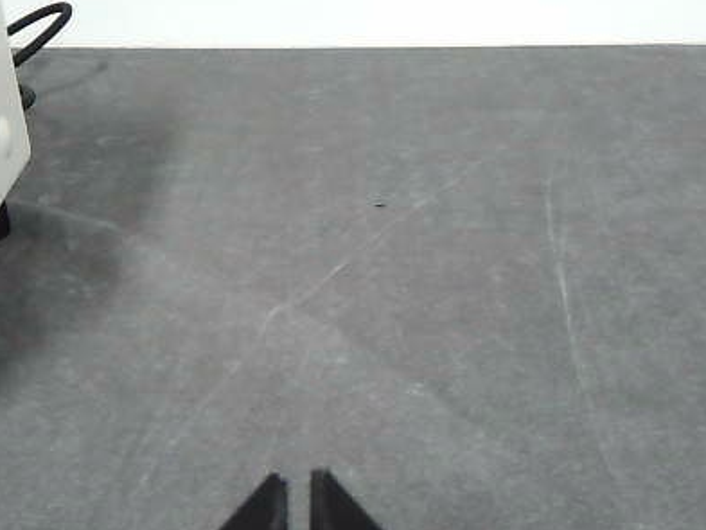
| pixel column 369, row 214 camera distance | 44.8 centimetres |
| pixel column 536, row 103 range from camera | 60.3 centimetres |
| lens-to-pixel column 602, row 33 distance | 71.2 centimetres |
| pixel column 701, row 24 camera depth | 71.1 centimetres |
